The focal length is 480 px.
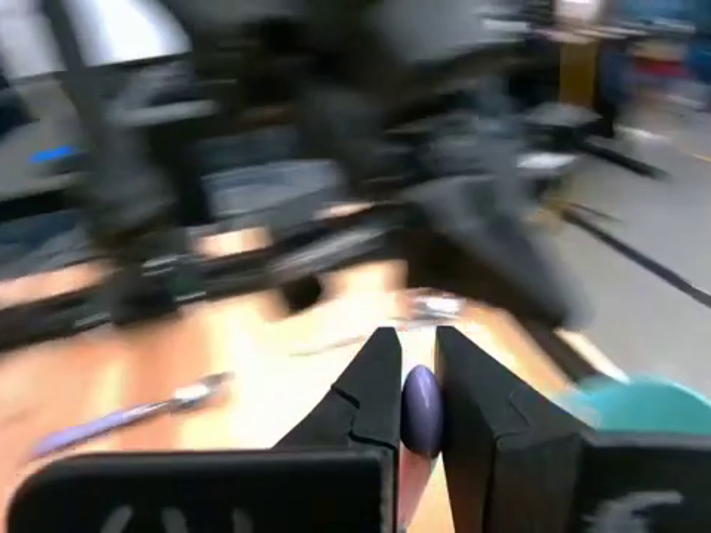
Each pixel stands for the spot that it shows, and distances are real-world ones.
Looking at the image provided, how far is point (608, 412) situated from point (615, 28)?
8.958 feet

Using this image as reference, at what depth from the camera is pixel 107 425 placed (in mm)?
421

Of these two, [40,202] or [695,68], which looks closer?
[40,202]

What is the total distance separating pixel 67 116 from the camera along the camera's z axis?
0.441 meters

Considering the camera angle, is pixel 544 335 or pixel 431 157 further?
pixel 544 335

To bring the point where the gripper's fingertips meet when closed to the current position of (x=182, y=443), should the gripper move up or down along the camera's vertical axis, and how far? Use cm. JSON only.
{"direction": "down", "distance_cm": 12.7}

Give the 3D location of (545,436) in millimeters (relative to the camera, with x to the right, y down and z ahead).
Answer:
(24, 21, 60)

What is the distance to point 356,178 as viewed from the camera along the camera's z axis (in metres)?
0.227

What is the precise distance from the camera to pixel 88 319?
0.554m

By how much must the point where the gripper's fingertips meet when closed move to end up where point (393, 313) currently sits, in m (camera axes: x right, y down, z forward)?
(0.027, 0.031, 0.406)

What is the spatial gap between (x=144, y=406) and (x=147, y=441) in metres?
0.040

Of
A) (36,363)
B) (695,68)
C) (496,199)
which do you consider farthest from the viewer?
(695,68)

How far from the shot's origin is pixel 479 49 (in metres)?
0.195

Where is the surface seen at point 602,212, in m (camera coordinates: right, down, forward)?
(1.281, -0.281, 2.458)

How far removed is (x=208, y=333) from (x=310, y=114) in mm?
340

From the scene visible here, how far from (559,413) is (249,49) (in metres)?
0.258

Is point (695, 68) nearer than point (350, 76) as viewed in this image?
No

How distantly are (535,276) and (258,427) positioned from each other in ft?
0.956

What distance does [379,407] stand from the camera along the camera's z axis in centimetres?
6.8

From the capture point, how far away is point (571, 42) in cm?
217.7

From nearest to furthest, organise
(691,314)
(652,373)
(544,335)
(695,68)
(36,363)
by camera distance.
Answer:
(544,335), (36,363), (652,373), (691,314), (695,68)

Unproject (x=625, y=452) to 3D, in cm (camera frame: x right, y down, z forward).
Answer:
(2.0, 1.4, 3.5)

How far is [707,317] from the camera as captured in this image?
65.93 inches

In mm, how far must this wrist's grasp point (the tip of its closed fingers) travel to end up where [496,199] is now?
126

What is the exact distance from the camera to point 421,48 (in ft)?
0.610

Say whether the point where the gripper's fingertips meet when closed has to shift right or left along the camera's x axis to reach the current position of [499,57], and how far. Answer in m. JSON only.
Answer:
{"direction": "right", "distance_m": 0.048}
